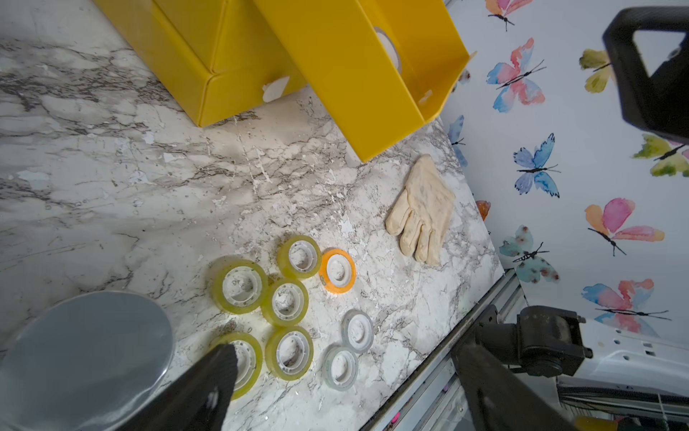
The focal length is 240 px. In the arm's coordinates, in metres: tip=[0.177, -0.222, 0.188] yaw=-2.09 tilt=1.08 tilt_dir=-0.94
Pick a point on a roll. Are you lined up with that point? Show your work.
Roll: pixel (285, 302)
Going straight down, the gripper lands at: (231, 353)
Gap right in the image ≈ 0.045 m
Gap up in the image ≈ 0.046 m
Image right, in the arm's axes = (cos(yaw), sin(yaw)) = (cos(-2.09), sin(-2.09)) = (-0.496, -0.868)
Image up, in the arm's axes = (-sin(yaw), cos(yaw)) = (0.868, -0.496)
Move = gap right * image right + gap up * image up = 0.045 * (-0.496, -0.868) + 0.046 * (0.868, -0.496) = (0.018, -0.062) m
Goal = tip + move = (0.177, -0.222) + (0.018, -0.062) = (0.195, -0.284) m
Distance to move = sqrt(0.018^2 + (-0.062)^2) = 0.065 m
Lined up (within 0.02 m)? 0.065 >= 0.02, so no
